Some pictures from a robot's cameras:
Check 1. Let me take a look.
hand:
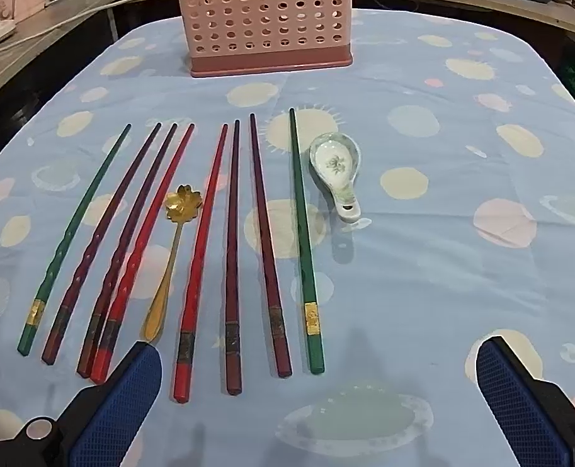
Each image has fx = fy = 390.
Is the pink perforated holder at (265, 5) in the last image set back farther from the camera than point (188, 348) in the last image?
yes
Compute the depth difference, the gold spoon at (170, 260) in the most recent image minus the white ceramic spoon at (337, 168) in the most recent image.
-0.04 meters
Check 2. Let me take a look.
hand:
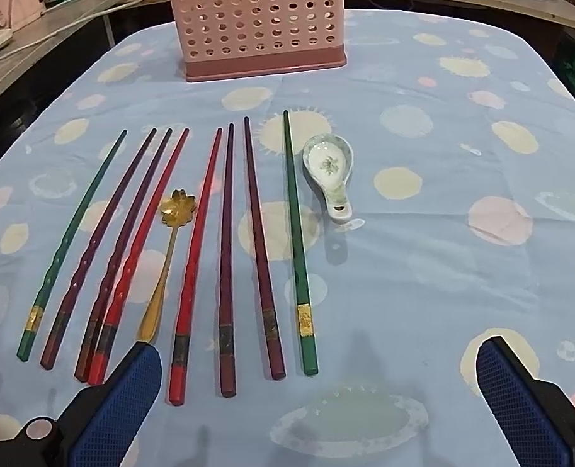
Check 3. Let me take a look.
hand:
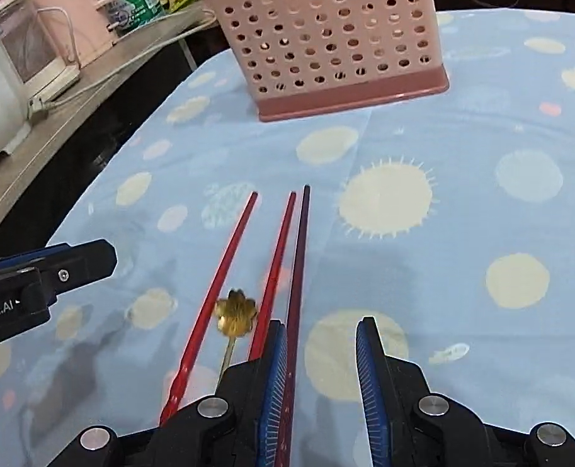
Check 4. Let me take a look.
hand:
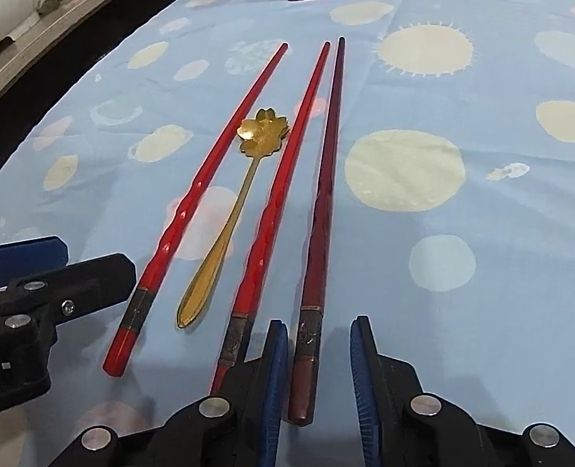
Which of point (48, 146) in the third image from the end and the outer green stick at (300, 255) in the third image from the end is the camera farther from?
point (48, 146) in the third image from the end
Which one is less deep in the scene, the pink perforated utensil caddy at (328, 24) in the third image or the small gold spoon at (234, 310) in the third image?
the small gold spoon
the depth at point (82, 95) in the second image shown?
0.44 meters
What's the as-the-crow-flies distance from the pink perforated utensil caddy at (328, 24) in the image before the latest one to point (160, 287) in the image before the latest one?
0.24 meters
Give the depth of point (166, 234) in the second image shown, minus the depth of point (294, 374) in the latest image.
0.14 meters
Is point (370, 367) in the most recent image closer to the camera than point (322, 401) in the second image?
yes
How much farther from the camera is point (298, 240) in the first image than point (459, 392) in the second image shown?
0.08 meters
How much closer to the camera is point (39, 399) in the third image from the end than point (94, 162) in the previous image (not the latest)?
0.45 meters
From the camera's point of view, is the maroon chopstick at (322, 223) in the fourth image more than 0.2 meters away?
no
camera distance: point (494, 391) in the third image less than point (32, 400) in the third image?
yes
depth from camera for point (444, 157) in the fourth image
0.16 meters
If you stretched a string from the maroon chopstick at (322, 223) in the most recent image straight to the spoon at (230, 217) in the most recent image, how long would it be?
0.04 meters
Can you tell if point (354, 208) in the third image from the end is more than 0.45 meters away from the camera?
no
